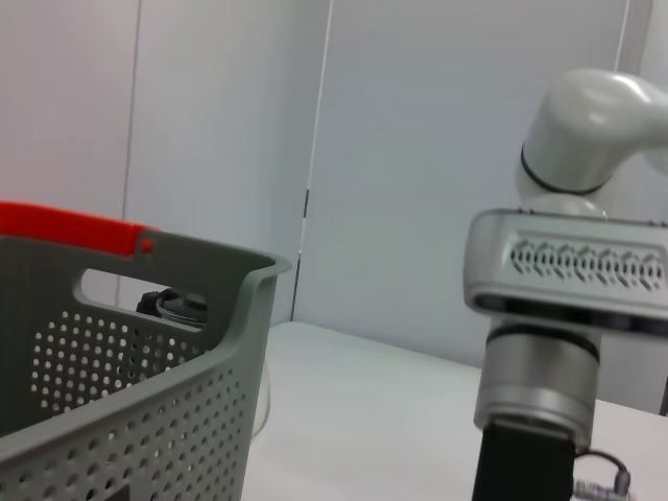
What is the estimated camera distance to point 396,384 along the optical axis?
29.71 inches

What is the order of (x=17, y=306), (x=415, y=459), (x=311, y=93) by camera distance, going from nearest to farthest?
1. (x=17, y=306)
2. (x=415, y=459)
3. (x=311, y=93)

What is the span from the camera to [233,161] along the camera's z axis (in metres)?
0.767

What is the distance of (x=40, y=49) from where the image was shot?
0.495 metres

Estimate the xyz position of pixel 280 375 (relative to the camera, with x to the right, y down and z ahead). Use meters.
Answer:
(-0.053, 0.140, 0.734)

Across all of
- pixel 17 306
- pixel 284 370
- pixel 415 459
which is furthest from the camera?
pixel 284 370

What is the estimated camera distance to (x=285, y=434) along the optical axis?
579 mm

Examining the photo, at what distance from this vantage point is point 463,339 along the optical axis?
90.7cm

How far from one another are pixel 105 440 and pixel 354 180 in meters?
0.728

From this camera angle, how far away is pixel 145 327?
1.461ft

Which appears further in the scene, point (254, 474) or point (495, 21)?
point (495, 21)

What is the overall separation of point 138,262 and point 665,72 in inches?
28.01

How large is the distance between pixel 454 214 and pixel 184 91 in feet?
1.368

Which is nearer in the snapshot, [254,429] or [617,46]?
[254,429]

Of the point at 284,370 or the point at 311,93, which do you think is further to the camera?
the point at 311,93

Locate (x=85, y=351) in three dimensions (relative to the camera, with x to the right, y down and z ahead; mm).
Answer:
(-174, 70, 462)

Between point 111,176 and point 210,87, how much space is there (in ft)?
0.568

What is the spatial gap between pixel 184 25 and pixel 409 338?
0.529m

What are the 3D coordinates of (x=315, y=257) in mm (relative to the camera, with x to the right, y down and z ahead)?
(-17, 5, 972)

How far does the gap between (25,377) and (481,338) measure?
2.007ft

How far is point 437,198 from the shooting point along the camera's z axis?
0.899 metres

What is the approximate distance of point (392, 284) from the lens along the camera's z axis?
0.934 meters

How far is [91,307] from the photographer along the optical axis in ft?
1.507
